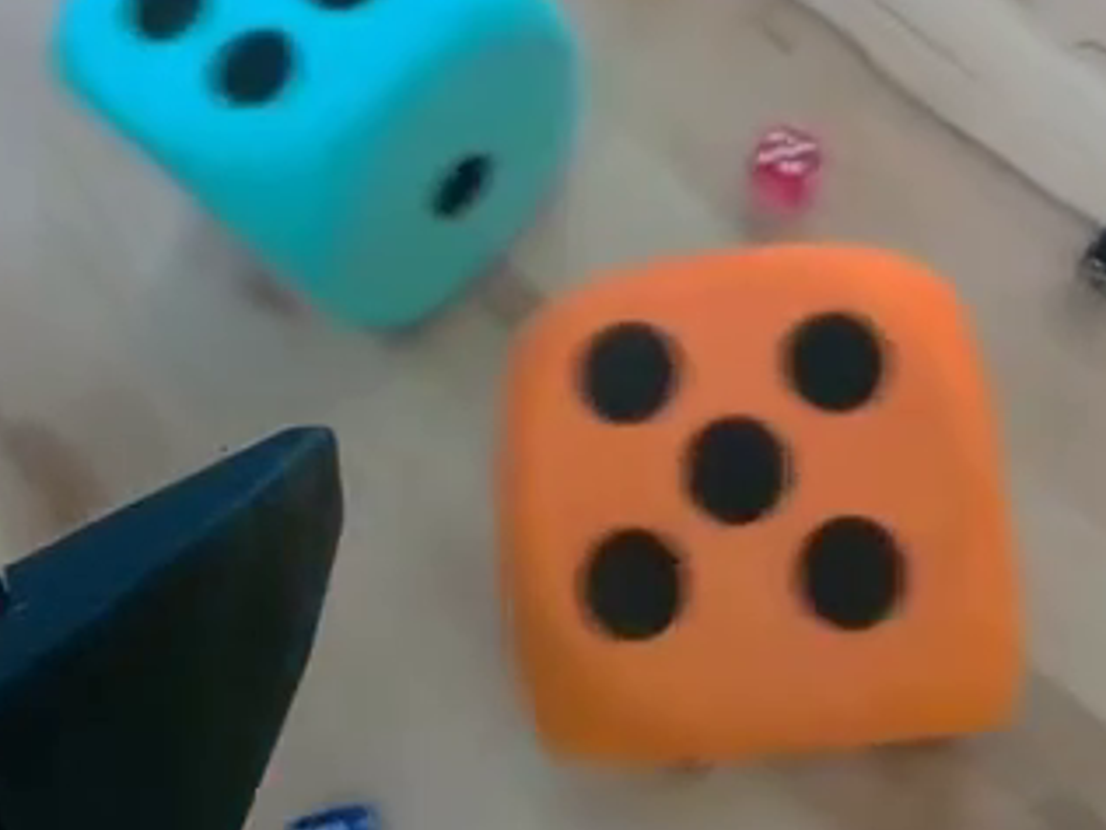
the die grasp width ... 77mm.
